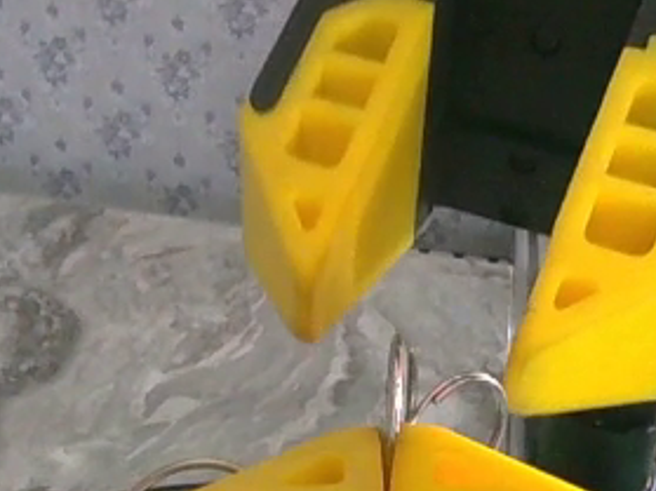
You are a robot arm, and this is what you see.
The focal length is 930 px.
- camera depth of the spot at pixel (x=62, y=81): 84.1 centimetres.
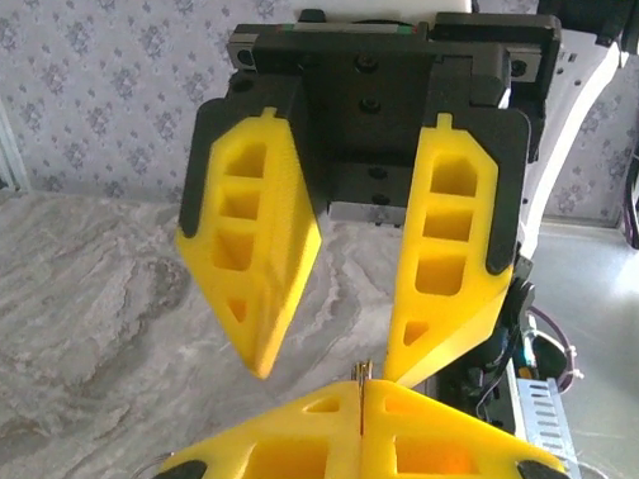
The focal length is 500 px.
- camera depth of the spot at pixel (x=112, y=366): 51.3 centimetres.
